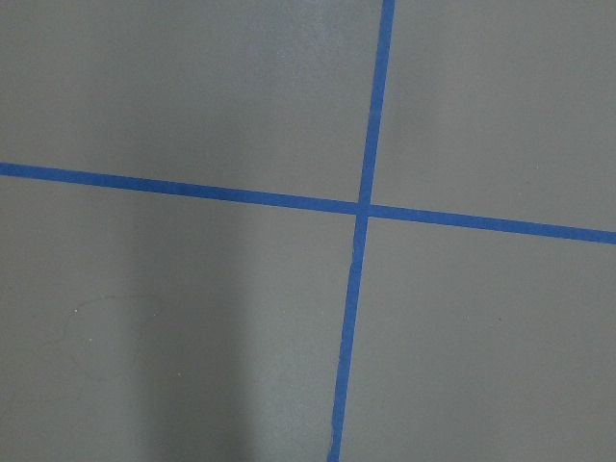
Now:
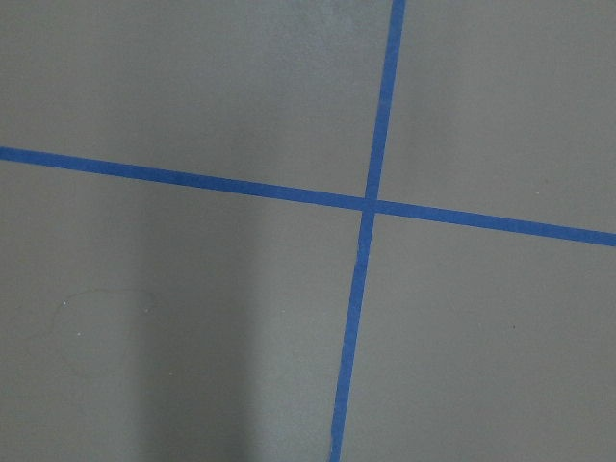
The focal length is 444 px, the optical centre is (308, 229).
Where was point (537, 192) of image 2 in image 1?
[519, 194]
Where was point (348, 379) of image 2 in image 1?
[347, 373]
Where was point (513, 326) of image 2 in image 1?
[499, 319]
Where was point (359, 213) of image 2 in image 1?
[353, 217]
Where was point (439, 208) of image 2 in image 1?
[428, 211]
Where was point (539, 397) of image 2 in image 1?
[525, 385]
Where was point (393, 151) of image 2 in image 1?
[383, 158]
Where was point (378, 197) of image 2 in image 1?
[371, 202]
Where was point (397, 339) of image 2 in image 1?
[392, 334]
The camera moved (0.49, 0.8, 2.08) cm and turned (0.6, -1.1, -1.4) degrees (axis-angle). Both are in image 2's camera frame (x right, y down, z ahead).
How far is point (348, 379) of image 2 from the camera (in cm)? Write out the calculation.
Same point in image 1: (347, 373)
Lens distortion: small
Corrected for the turn = (347, 373) rotated by (-0.6, 1.1, 1.4) degrees = (352, 379)
Parallax in x = 352 - 348 = 4 px, too small to triangulate
Estimated depth: about 35.6 cm
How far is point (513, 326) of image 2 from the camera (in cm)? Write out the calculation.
Same point in image 1: (499, 319)
Lens distortion: small
Corrected for the turn = (499, 319) rotated by (-0.6, 1.1, 1.4) degrees = (507, 329)
Parallax in x = 507 - 513 = -6 px, too small to triangulate
Estimated depth: about 35.9 cm
